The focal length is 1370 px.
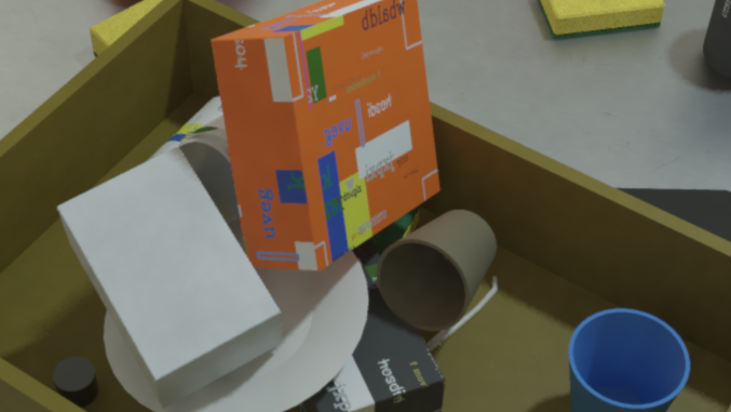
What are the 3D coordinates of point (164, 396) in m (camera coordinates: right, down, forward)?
(-0.141, 0.134, 0.963)

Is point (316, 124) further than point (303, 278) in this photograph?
No

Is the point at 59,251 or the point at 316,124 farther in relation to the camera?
the point at 59,251

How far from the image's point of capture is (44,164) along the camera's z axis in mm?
1143

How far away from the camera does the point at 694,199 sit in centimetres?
121.8

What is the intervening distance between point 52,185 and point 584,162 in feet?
1.561

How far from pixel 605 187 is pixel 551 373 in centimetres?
15.5

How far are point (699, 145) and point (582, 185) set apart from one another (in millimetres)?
244

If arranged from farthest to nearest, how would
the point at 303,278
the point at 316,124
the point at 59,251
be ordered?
the point at 59,251 → the point at 303,278 → the point at 316,124

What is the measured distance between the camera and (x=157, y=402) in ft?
3.247

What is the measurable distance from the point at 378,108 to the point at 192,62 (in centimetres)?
29.5

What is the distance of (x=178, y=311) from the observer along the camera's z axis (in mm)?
946

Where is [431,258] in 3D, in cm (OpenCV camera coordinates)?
(5.2, 4.2, 108.8)

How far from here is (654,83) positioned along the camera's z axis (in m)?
1.326

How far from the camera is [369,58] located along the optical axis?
1024 millimetres

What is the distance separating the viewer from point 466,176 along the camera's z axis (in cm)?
115.0

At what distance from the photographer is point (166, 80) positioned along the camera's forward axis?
1.252 m

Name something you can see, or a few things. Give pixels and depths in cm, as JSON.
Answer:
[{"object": "cap", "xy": [76, 381], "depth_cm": 105.8}, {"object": "cup", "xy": [431, 276], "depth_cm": 108.1}, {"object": "box", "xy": [172, 276], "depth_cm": 95.6}]
